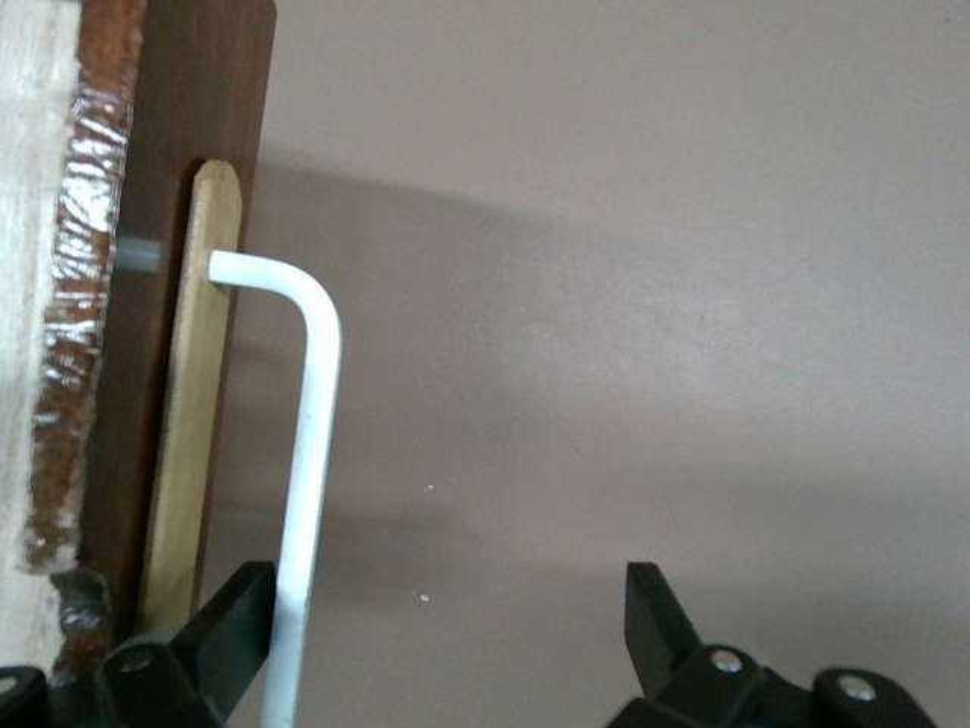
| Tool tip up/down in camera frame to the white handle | up |
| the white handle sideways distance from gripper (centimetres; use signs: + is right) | -5 |
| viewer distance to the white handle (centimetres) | 13 |
